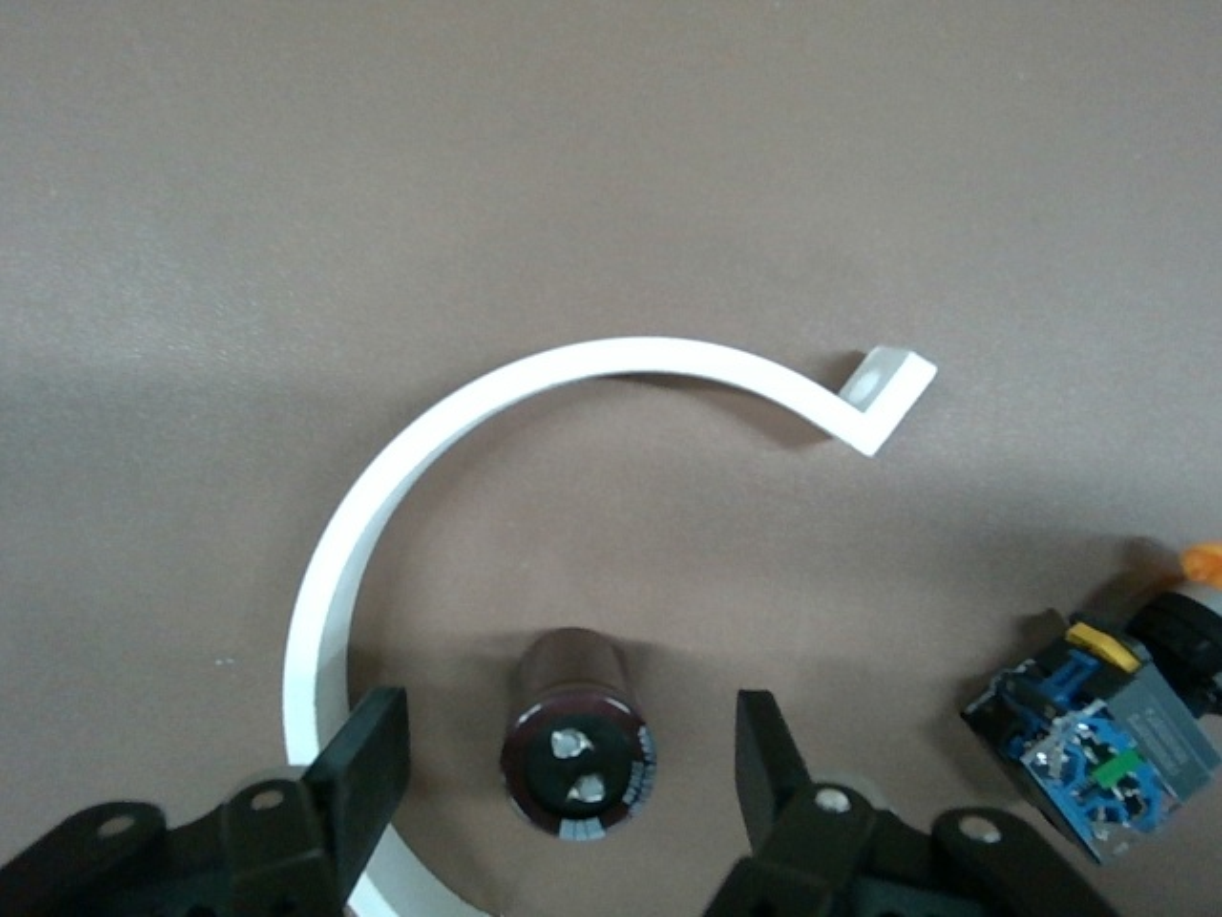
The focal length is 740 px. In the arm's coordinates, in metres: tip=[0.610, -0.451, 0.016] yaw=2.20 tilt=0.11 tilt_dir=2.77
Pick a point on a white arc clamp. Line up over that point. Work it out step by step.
White arc clamp: at (476, 411)
Where the gripper would land: (570, 746)
Gap right in the image ≈ -0.018 m
Gap up in the image ≈ 0.074 m
Image right, in the arm's axes = (cos(yaw), sin(yaw)) = (cos(2.20), sin(2.20)) = (-0.589, 0.808)
Image up, in the arm's axes = (-sin(yaw), cos(yaw)) = (-0.808, -0.589)
Move = gap right · image right + gap up · image up = -0.018 · (-0.589, 0.808) + 0.074 · (-0.808, -0.589) = (-0.049, -0.058) m
Target = tip + move = (0.610, -0.451) + (-0.049, -0.058) = (0.561, -0.509) m
Length of the move = √((-0.049)² + (-0.058)²) = 0.076 m
Lined up before moving (within 0.02 m)? 0.076 ≥ 0.02, so no
